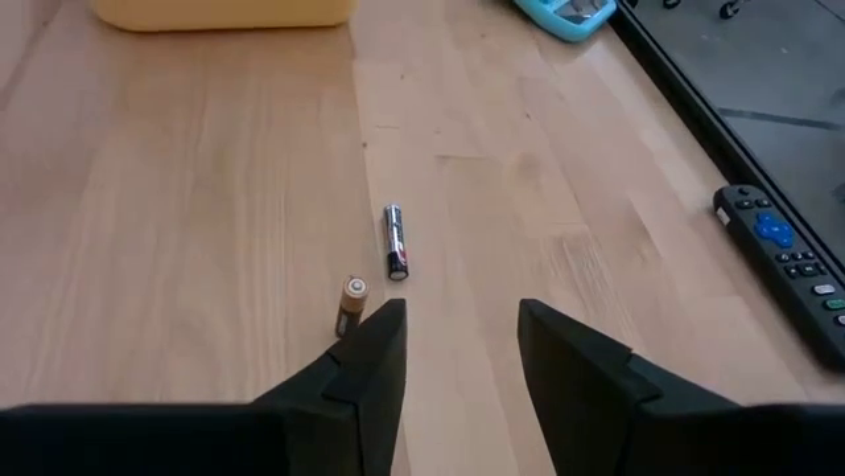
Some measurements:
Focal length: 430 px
Question: If the arm picks up the black remote at pixel <786, 258> and sets it down on the silver battery at pixel <394, 243>, is its sideways motion in the image leftward?
Answer: yes

Question: If the arm picks up objects in order from the right of the image to the left, which does it grab first, the black remote at pixel <786, 258> or the silver battery at pixel <394, 243>?
Answer: the black remote

